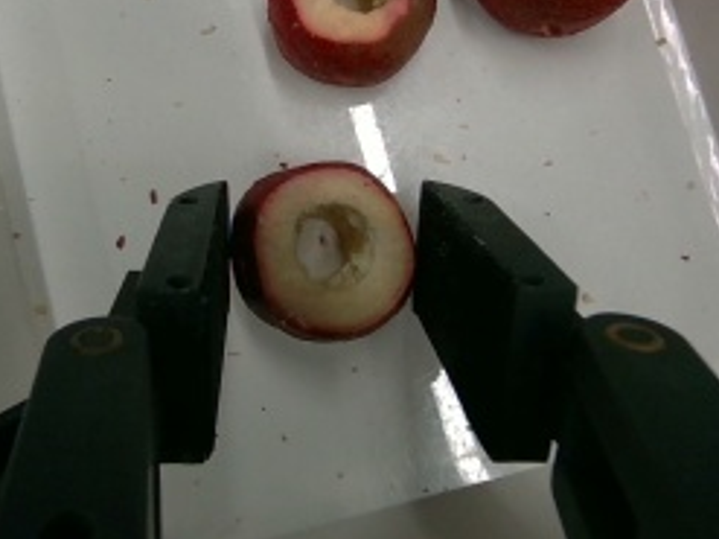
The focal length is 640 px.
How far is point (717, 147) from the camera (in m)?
0.118
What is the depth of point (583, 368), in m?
0.064
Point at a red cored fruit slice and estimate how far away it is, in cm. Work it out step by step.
Pixel: (324, 252)
Opposite edges: (231, 252), (414, 252)
Size in the image = 414 - 231 = 183 px
True size ≈ 2.5 cm
Distance from the camera = focal length × true size / size in the image = 640 × 2.5 / 183 = 8.7 cm
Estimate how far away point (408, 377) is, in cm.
11.6
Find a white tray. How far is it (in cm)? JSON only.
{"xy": [97, 88], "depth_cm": 12.2}
